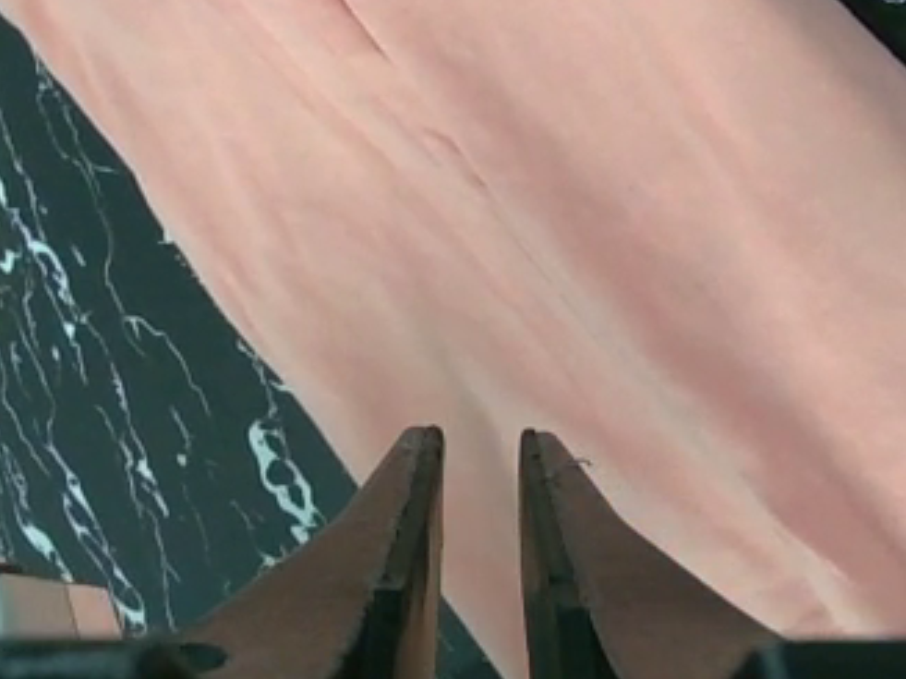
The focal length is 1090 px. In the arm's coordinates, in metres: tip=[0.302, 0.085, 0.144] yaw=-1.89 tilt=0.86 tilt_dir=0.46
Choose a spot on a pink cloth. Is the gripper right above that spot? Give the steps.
Pink cloth: at (513, 142)
Spot straight below the gripper: (844, 259)
Gap right in the picture: about -0.093 m
Gap up in the picture: about 0.019 m
Picture right, in the arm's axes = (cos(yaw), sin(yaw)) = (cos(-1.89), sin(-1.89)) = (-0.314, -0.949)
Picture up, in the arm's axes = (-sin(yaw), cos(yaw)) = (0.949, -0.314)
Move = gap right * picture right + gap up * picture up = -0.093 * (-0.314, -0.949) + 0.019 * (0.949, -0.314) = (0.047, 0.082) m
Target = tip + move = (0.302, 0.085) + (0.047, 0.082) = (0.349, 0.167) m
Length of the move = sqrt(0.047^2 + 0.082^2) = 0.095 m
Lined up (within 0.02 m)? 0.095 >= 0.02, so no
